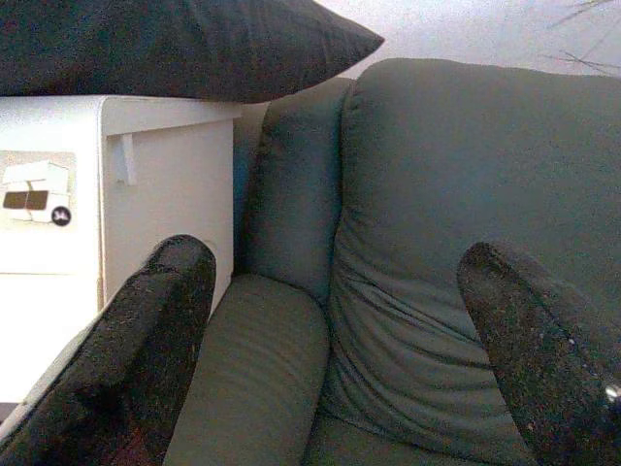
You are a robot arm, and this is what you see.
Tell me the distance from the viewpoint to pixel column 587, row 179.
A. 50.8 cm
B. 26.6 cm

A. 50.8 cm

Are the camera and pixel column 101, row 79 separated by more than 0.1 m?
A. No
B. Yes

B. Yes

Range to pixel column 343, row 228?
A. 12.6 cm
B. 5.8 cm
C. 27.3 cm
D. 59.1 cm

D. 59.1 cm

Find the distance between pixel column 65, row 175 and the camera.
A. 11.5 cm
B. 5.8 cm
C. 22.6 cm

C. 22.6 cm

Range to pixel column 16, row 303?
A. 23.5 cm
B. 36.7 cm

A. 23.5 cm

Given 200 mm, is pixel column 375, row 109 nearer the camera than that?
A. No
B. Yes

A. No

